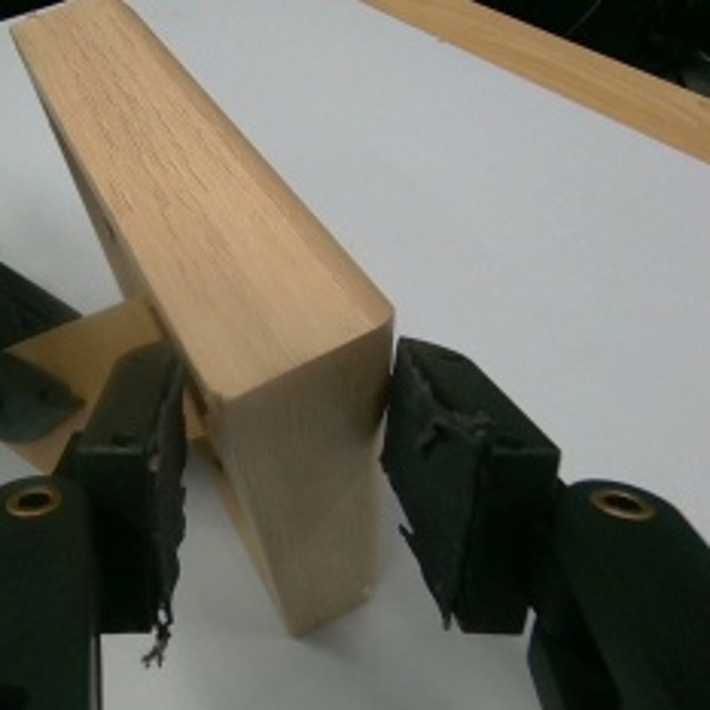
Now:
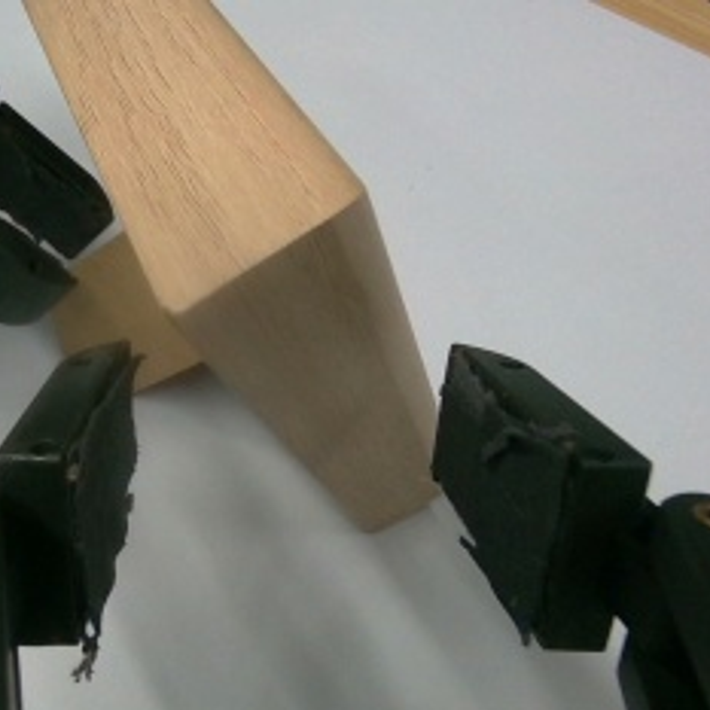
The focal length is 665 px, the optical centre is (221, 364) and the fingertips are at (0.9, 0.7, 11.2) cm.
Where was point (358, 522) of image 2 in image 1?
[292, 627]
